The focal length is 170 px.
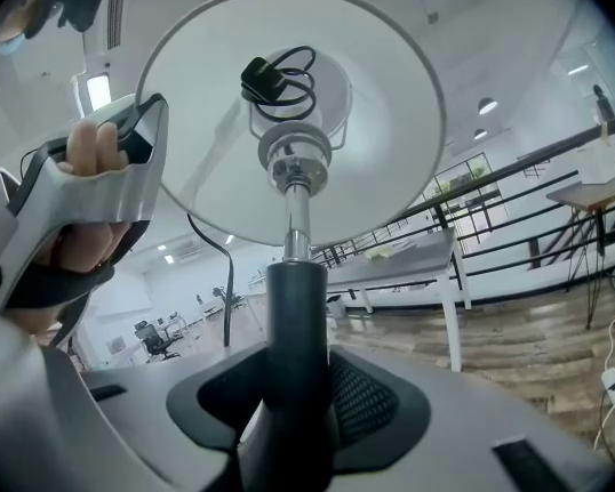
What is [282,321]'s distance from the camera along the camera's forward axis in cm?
8.4

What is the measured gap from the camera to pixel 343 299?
2572 mm

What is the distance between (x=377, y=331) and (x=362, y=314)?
0.495m

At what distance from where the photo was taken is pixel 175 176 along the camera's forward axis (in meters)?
0.123

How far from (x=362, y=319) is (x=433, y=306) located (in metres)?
0.841

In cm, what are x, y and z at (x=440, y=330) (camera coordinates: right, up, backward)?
(112.2, -69.6, -114.6)

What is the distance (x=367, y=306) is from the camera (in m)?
2.053

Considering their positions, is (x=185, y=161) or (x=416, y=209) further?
(x=416, y=209)

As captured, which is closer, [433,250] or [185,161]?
[185,161]

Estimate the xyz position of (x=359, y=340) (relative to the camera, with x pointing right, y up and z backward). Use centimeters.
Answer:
(54.0, -97.1, -159.3)

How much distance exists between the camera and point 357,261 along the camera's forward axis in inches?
62.66

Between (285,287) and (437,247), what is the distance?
1.138 m

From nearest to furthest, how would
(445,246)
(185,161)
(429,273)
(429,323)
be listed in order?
(185,161)
(429,273)
(445,246)
(429,323)

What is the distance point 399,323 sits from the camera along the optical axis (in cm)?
154.4

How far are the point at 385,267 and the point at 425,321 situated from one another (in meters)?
0.907

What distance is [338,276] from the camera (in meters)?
1.354

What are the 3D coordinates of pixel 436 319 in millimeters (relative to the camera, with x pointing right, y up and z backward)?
(1194, -664, -1307)

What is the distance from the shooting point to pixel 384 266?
1.066 m

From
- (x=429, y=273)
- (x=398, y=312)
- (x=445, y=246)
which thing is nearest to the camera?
(x=429, y=273)

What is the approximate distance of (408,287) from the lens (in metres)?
2.184

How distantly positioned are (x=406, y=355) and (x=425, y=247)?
85.4 cm

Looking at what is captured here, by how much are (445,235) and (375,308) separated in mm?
1341

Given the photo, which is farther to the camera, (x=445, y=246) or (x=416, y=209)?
(x=416, y=209)
